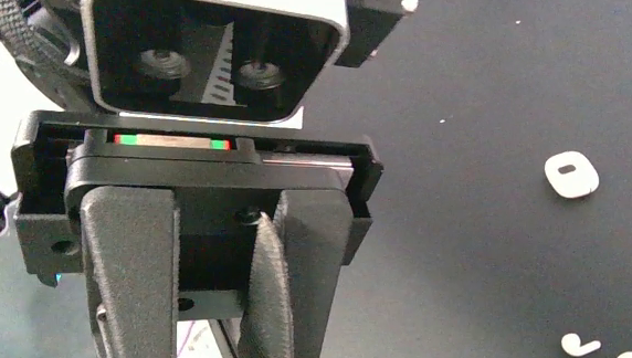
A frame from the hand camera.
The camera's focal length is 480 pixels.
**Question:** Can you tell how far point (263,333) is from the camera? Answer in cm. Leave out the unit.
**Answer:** 12.3

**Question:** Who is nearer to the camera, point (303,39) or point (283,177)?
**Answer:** point (303,39)

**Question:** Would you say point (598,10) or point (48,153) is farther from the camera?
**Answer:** point (598,10)

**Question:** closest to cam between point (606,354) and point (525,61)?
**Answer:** point (606,354)

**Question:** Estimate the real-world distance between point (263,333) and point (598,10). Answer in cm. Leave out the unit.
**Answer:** 75.7

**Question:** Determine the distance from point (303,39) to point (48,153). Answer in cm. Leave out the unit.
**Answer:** 7.9

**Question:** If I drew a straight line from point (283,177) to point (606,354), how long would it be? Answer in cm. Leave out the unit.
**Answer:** 40.8

